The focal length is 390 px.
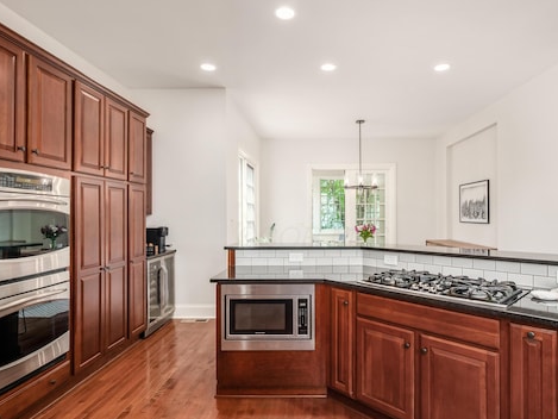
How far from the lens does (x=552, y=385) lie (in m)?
1.44

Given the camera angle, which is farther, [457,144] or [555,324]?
[457,144]

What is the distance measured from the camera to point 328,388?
2576 mm

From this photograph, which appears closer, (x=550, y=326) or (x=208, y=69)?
(x=550, y=326)

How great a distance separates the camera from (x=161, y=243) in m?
4.56

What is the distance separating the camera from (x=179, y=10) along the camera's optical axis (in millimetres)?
3045

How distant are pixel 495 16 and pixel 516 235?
261 cm

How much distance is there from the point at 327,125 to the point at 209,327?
12.5ft

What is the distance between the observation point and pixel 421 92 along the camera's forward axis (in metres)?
4.75

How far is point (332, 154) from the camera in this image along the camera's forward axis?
7.50 m

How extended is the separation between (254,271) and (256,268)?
0.17 metres

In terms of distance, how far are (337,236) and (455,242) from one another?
7.22ft

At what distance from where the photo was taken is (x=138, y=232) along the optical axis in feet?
13.0

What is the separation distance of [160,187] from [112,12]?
212 centimetres

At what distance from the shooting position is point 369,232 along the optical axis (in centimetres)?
443

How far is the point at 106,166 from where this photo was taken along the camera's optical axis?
340 cm

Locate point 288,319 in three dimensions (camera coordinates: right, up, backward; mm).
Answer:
(68, -756, -2597)

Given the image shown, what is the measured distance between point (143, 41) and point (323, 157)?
4422 mm

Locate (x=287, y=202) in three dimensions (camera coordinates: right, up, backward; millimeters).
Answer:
(177, 111, -7507)

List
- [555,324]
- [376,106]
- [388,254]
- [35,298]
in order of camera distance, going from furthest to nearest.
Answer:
[376,106]
[388,254]
[35,298]
[555,324]

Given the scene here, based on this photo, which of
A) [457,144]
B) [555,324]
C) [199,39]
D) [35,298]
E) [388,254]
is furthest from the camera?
[457,144]

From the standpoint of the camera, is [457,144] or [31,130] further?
[457,144]

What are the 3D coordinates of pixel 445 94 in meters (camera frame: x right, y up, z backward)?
(2.11, 1.44, -4.81)
